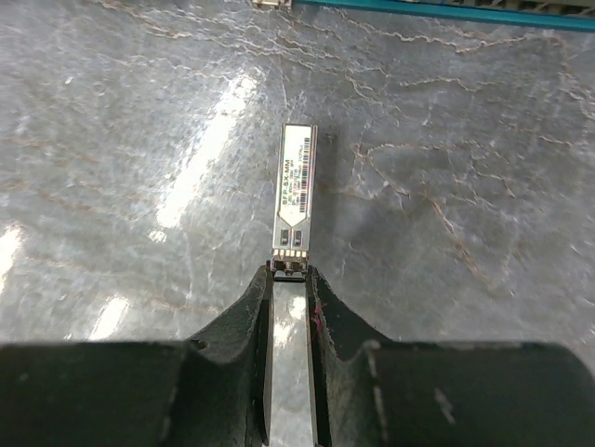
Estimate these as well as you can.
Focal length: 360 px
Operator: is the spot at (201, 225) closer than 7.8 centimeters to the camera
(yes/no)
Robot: No.
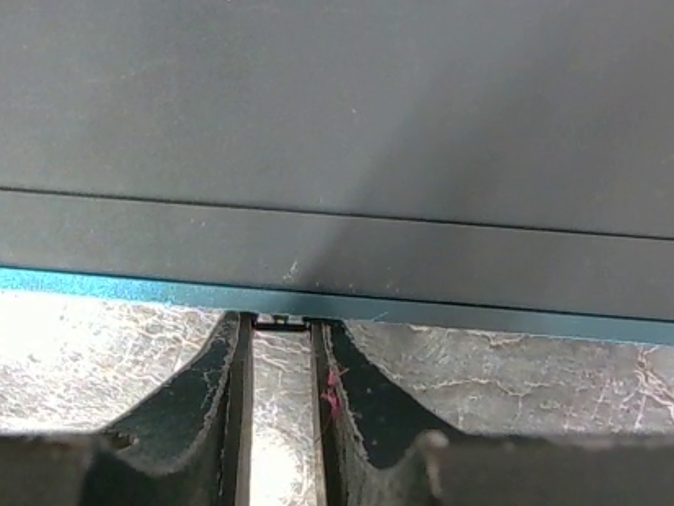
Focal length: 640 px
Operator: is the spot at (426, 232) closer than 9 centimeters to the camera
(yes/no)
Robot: No.
